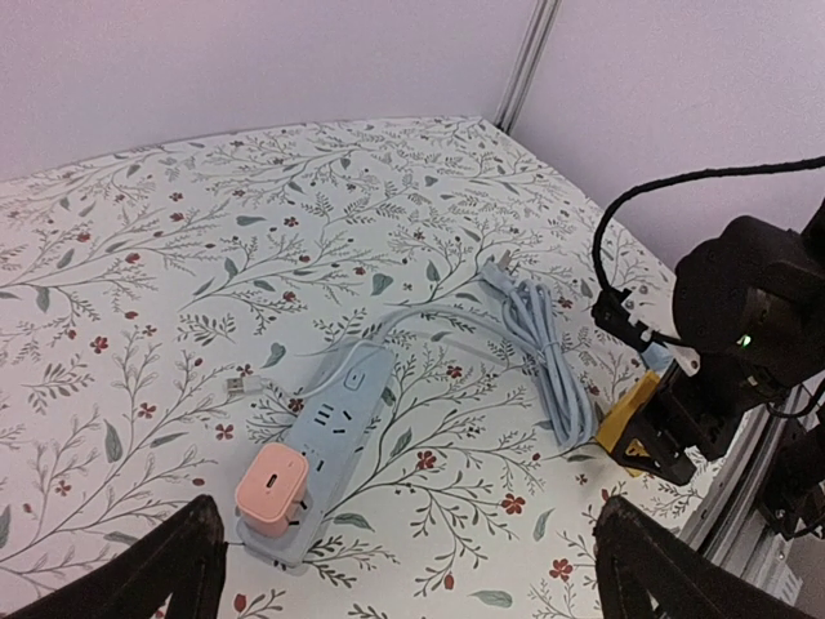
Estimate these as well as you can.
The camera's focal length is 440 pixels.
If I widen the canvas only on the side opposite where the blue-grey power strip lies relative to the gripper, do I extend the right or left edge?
Right.

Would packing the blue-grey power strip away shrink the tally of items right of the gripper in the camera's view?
No.

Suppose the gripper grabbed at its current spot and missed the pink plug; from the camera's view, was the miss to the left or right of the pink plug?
Right.

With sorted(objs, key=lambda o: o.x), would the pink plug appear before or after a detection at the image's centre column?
Before.

